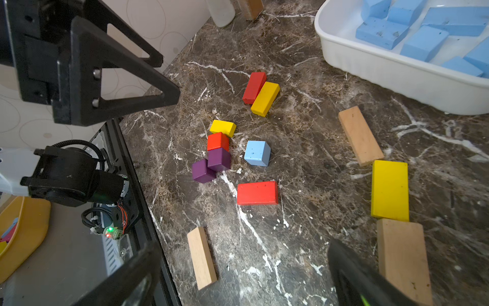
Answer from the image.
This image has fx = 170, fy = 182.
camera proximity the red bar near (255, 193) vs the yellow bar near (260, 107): The red bar.
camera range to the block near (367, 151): 21.0 centimeters.
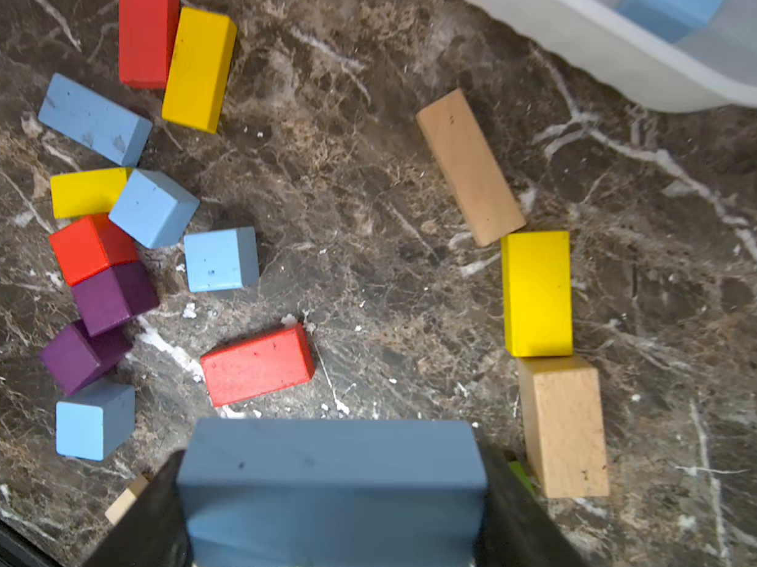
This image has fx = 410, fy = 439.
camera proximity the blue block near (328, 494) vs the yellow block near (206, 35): The blue block.
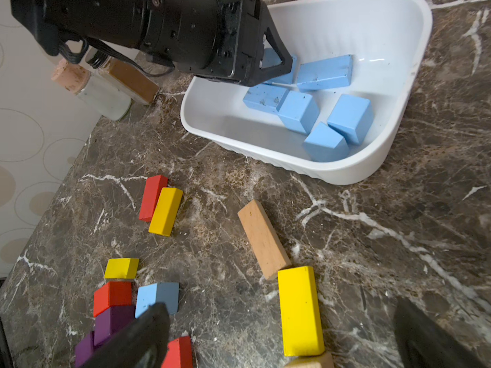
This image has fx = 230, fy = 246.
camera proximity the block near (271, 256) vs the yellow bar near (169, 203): The block.
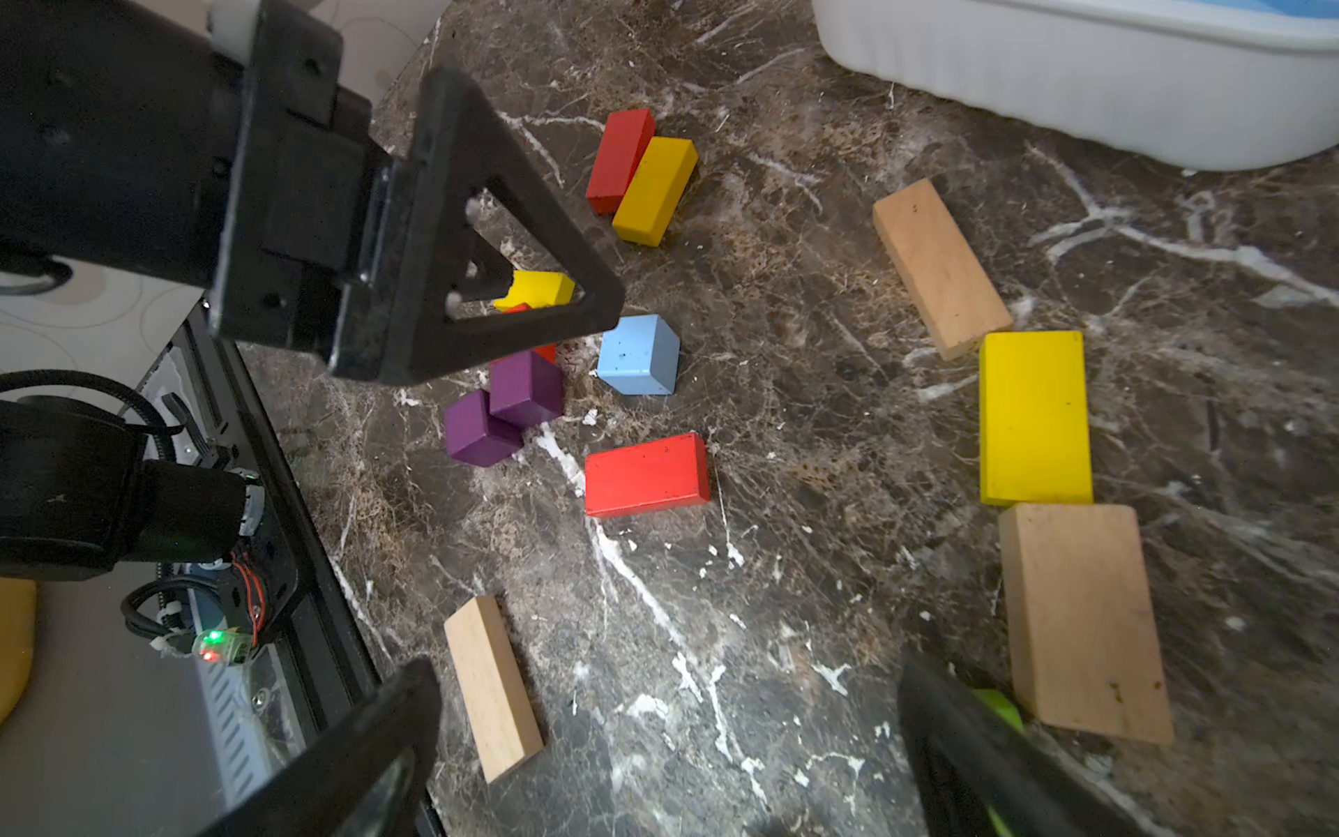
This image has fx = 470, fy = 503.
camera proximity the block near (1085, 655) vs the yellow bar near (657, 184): The block.
